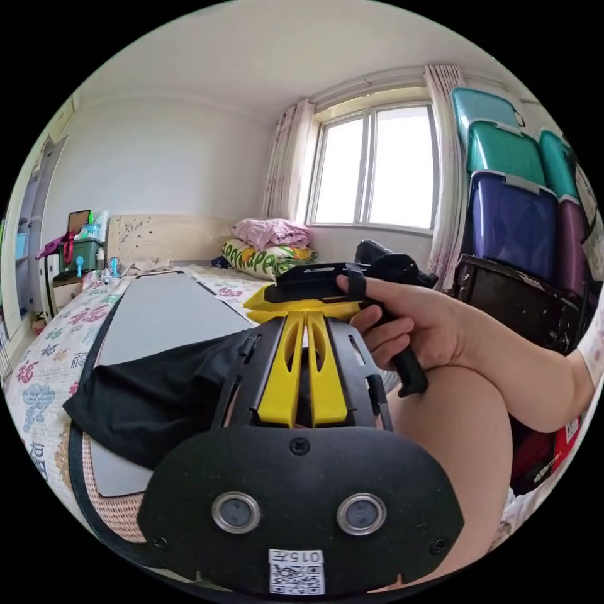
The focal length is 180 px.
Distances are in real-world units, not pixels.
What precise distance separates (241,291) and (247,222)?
3.531ft

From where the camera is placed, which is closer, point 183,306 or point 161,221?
point 183,306

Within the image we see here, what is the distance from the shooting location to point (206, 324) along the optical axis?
1.688 ft

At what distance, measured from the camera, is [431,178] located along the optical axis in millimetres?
1042

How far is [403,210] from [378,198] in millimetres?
299

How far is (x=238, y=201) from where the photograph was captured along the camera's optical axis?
2.16 meters

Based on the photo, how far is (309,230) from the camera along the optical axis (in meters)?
1.68

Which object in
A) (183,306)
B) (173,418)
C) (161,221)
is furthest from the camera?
(161,221)

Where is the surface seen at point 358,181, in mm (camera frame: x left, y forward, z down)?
(-576, 1543, -1339)

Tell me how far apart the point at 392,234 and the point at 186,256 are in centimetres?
228.0

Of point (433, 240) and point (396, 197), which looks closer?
point (433, 240)

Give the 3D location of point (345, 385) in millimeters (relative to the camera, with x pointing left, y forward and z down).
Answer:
(-17, 71, 34)

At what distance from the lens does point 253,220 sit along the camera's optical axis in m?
1.67

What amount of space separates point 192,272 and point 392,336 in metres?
1.78

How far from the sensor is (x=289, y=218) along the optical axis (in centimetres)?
189.2

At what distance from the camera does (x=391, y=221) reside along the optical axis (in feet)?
4.73

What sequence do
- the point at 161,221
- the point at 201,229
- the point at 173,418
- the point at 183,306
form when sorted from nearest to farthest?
the point at 173,418 → the point at 183,306 → the point at 161,221 → the point at 201,229

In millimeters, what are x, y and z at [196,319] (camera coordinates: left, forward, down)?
(367, 532, 42)

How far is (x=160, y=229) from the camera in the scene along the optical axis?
1.56m

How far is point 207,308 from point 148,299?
1.162 ft

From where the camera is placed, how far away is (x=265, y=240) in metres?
1.47

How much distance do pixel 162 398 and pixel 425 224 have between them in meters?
1.83

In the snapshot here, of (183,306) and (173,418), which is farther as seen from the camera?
(183,306)
